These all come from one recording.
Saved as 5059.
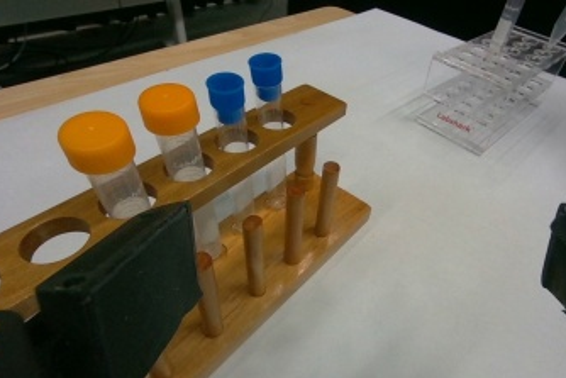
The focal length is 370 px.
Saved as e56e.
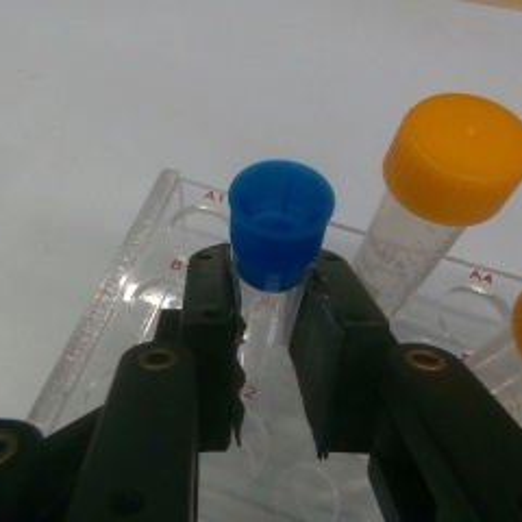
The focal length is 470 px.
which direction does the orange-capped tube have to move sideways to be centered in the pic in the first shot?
right

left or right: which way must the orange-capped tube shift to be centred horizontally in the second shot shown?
left

